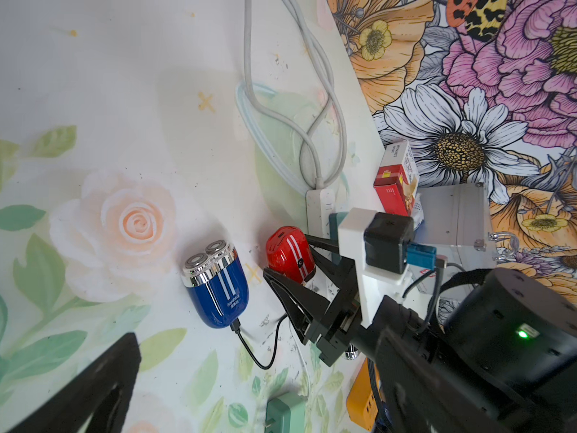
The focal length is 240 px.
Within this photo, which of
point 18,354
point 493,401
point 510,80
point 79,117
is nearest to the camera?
point 18,354

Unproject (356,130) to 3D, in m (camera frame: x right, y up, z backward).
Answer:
(0.130, 0.160, -0.492)

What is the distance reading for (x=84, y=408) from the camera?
62 mm

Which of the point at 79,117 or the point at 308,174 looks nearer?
the point at 79,117

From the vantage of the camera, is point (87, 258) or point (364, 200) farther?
point (364, 200)

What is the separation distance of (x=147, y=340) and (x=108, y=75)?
207 mm

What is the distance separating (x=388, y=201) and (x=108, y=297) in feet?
1.737

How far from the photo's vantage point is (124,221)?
0.604 ft

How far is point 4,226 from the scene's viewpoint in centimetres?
13.3

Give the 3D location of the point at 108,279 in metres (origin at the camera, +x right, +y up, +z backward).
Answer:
(-0.140, -0.046, -0.175)

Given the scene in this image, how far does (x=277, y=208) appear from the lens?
1.050 ft

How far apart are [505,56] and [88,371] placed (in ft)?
2.011

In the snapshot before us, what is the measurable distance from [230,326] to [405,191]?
462 millimetres

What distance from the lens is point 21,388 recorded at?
0.138 metres

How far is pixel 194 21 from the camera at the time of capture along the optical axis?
9.20 inches

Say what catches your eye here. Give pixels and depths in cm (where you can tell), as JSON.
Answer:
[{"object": "red shaver", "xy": [289, 251], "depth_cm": 27.1}, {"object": "black cable", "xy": [265, 367]}, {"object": "white power strip", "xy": [319, 209], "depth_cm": 35.4}]

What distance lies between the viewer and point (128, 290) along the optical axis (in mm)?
186

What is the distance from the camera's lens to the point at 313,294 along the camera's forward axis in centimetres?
24.5
